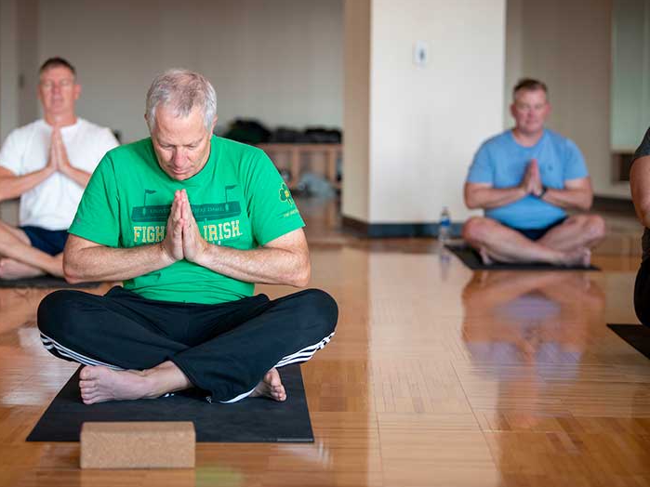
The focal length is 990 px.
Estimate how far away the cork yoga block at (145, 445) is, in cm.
218.0
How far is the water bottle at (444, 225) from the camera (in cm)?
680.9
